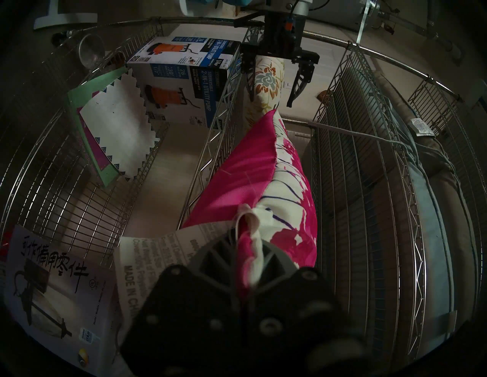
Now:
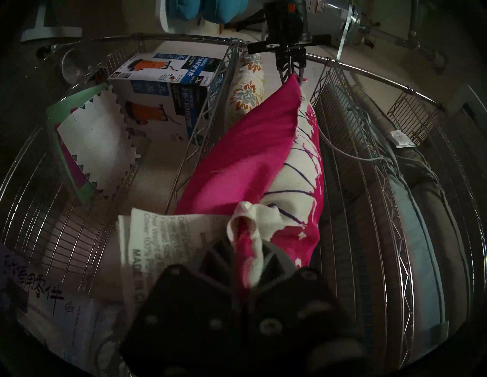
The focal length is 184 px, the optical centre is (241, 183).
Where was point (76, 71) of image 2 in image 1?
[94, 56]
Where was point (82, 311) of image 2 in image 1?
[107, 286]
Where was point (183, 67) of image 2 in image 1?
[202, 50]
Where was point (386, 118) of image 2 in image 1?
[407, 105]
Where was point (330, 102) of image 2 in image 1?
[351, 86]
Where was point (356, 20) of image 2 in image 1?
[375, 5]
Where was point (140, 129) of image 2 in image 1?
[159, 113]
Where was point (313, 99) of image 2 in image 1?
[334, 83]
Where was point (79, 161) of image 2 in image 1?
[101, 143]
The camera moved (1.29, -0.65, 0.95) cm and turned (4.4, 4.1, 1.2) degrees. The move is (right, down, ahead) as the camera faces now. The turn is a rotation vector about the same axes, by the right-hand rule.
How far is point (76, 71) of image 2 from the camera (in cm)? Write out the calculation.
Same point in image 1: (94, 56)
Lens distortion: too large to triangulate
Depth: about 67.9 cm
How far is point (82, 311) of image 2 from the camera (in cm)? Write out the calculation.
Same point in image 1: (107, 286)
Lens distortion: too large to triangulate
Depth: about 19.8 cm
